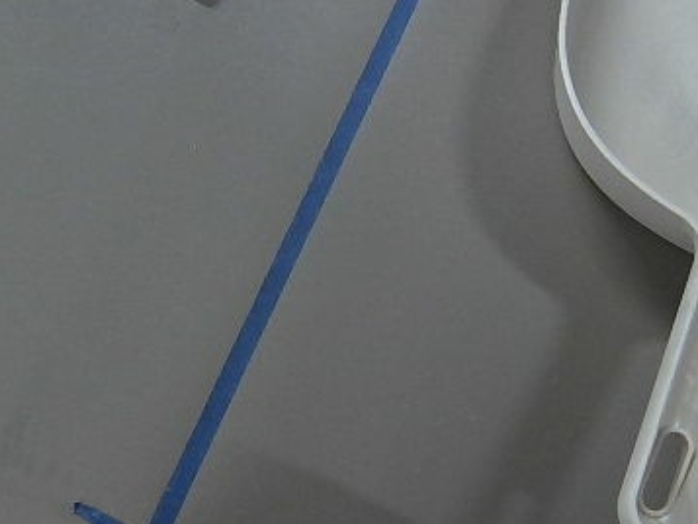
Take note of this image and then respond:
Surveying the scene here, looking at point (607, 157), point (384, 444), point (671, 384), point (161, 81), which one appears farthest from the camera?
point (161, 81)

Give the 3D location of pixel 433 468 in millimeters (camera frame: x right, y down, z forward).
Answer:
(38, 93, 407)

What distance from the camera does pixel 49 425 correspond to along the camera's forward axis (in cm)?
41.3

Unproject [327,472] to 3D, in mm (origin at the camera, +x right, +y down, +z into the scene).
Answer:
(-10, 95, 407)

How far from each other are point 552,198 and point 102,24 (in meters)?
0.232

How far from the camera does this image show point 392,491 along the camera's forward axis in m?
0.405

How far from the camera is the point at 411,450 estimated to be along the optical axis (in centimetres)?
40.8

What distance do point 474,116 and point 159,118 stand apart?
150 mm

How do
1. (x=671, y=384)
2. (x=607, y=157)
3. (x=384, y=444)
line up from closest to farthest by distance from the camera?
(x=671, y=384), (x=607, y=157), (x=384, y=444)

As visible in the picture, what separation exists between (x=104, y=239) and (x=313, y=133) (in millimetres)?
109

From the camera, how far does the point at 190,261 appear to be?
16.77 inches

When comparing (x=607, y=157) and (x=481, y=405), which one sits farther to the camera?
(x=481, y=405)

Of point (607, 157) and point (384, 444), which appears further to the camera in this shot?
point (384, 444)

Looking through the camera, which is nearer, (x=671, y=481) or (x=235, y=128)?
(x=671, y=481)

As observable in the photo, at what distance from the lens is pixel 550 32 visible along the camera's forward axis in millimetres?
444

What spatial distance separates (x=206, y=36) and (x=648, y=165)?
22.1 cm

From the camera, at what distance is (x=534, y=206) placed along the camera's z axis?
0.428m

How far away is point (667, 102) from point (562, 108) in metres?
0.058

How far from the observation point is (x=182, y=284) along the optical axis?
0.424m

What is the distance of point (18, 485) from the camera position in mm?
409

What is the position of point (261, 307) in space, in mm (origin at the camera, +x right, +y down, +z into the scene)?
(-40, 21, 422)

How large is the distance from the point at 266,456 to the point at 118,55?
20.4 cm

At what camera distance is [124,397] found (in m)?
0.415
